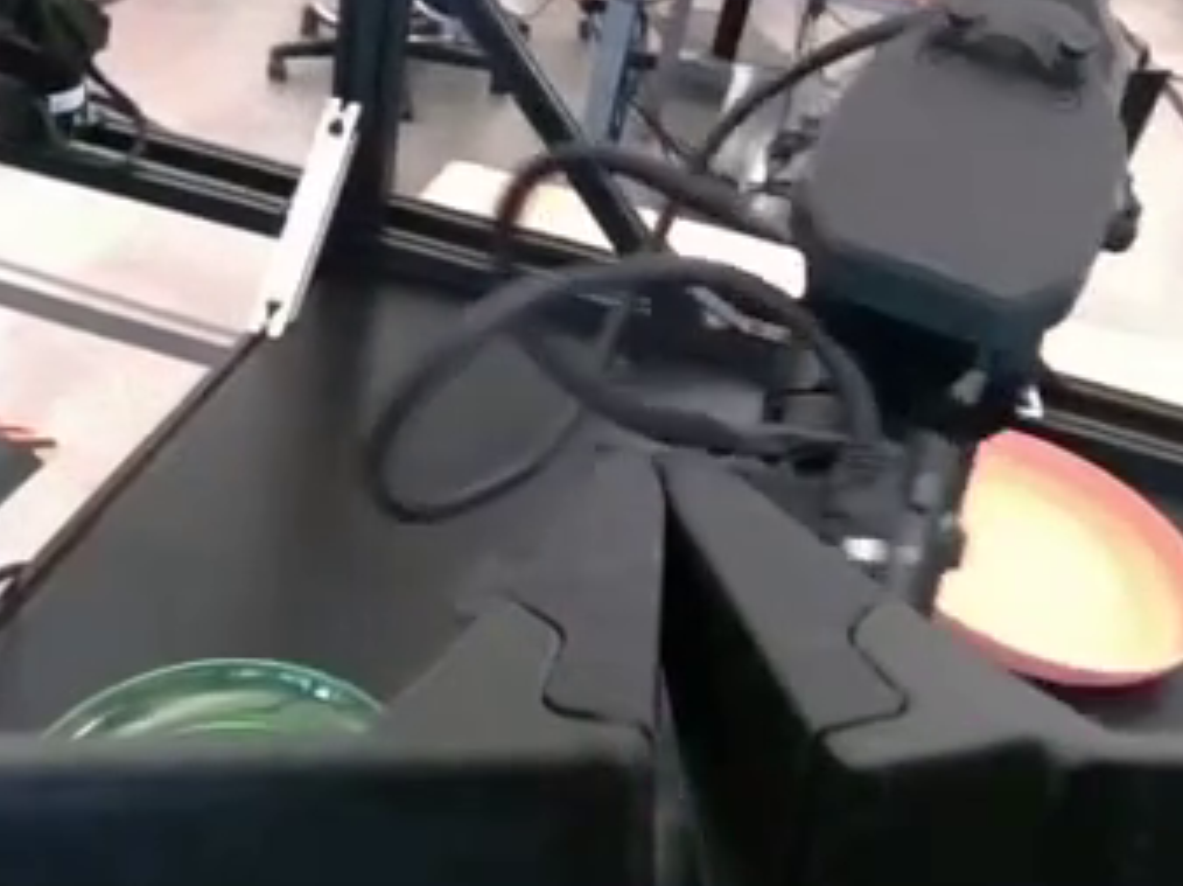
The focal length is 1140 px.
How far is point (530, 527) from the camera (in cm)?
55.7
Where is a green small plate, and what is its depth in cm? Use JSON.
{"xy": [208, 698], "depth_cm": 43.3}
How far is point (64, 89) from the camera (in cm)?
76.8
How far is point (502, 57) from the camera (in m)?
0.67
